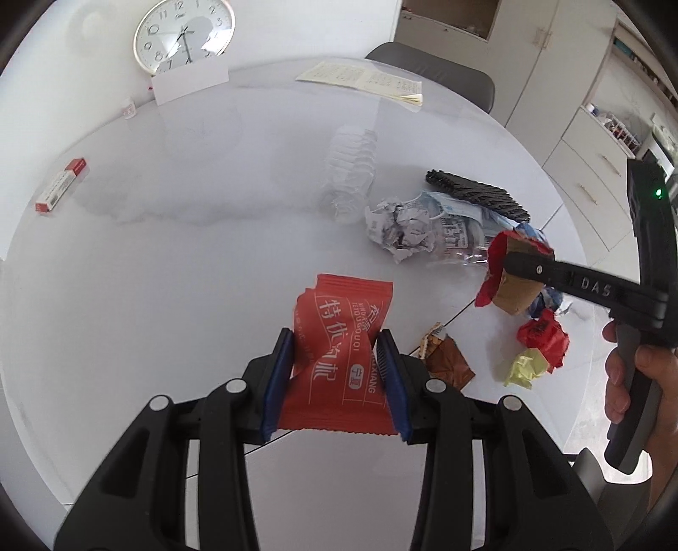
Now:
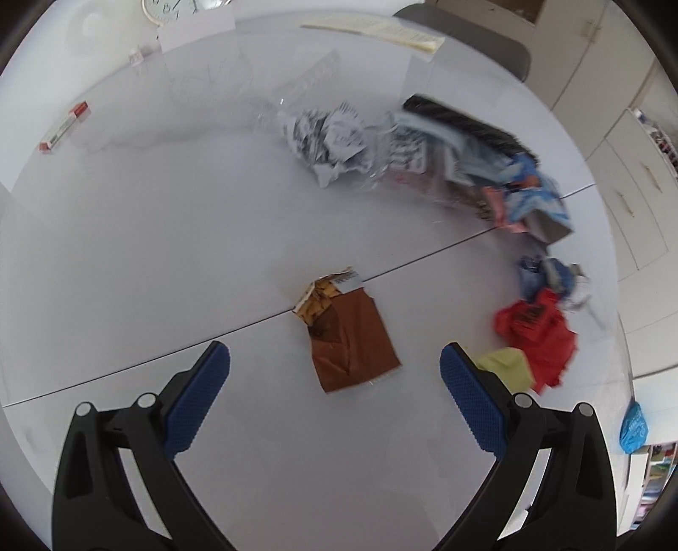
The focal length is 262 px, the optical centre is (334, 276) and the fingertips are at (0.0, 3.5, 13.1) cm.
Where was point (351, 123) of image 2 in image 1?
[423, 219]
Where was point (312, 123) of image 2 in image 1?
[390, 217]
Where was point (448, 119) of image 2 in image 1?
[466, 194]
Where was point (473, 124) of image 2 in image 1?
[483, 195]
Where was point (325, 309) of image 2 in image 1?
[431, 353]
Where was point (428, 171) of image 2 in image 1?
[469, 245]
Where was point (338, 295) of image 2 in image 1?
[441, 342]
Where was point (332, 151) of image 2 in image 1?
[407, 238]
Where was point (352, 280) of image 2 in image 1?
[442, 331]
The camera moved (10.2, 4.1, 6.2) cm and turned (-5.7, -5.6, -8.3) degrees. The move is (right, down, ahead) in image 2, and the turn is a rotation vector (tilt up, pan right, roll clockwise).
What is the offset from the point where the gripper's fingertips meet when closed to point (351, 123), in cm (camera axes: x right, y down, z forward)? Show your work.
Match in image 1: (423, 219)
Lens distortion: noticeable, but triangulation still works here
Without the rotation = (423, 219) rotated by (5.7, 5.6, 8.3) degrees = (465, 205)
Disparity in x = 465 − 351 = 114 px
Pixels from centre = 465 − 334 = 131 px
Depth = (focal length × move right − pixels from centre × move ahead) / disparity = (262 × 10.2 − 131 × 6.2) / 114 = (2672.4 − 812.2) / 114 = 1860.2 / 114 = 16.3 cm
Right of the camera ≈ 1.2 cm
Down from the camera ≈ -10.8 cm
From the fingertips = (right, down, depth) − fingertips = (1.2, -10.8, 16.3) − (0.0, 3.5, 13.1) = (1.2, -14.3, 3.2) cm
Is that point where the fingertips would close? no
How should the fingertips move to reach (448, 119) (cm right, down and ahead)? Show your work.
Match in image 1: (466, 194)
Lens distortion: too large to triangulate
Depth ≈ 16.8 cm
Right of the camera ≈ 9.2 cm
Down from the camera ≈ -12.6 cm
From the fingertips = (right, down, depth) − fingertips = (9.2, -12.6, 16.8) − (0.0, 3.5, 13.1) = (9.2, -16.1, 3.7) cm
Is that point where the fingertips would close? no
